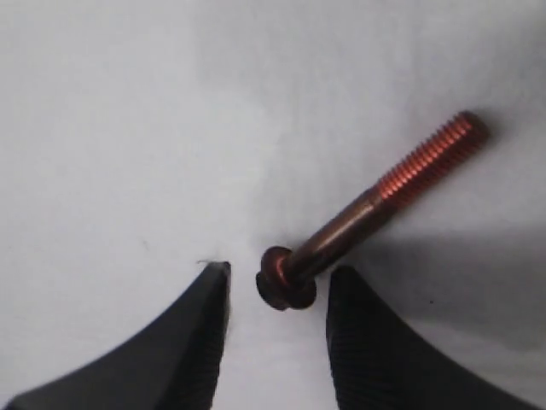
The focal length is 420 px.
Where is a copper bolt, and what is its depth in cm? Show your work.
Location: (285, 282)
Opposite edges: (264, 300), (466, 112)
Size in pixels = √((466 − 264)² + (300 − 112)²) = 276 px
Physical size ≈ 7.6 cm
Distance from the camera = focal length × physical size / size in pixels = 420 × 7.6 / 276 = 11.6 cm
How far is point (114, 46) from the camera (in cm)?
15.8
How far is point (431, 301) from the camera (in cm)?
11.7
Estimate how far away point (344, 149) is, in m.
0.12
